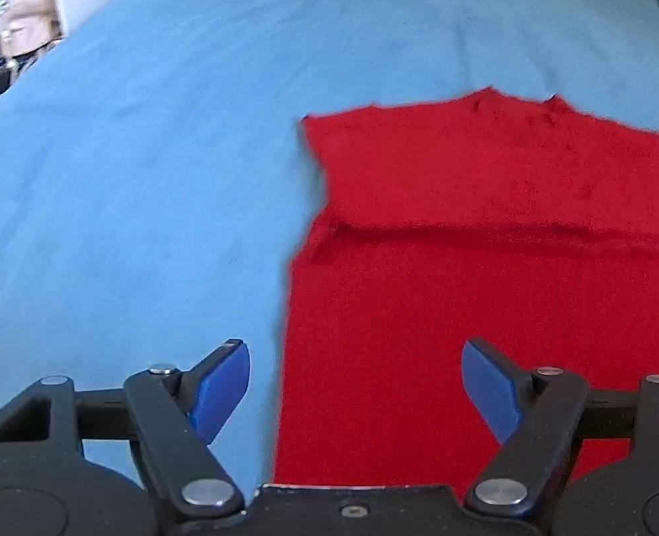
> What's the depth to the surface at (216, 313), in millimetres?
approx. 293mm
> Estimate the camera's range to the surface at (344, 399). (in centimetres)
approx. 25.7cm
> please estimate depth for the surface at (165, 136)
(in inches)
approx. 16.7in
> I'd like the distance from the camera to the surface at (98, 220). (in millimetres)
approx. 346mm
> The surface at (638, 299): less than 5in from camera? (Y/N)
N
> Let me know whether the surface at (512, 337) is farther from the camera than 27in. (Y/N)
N
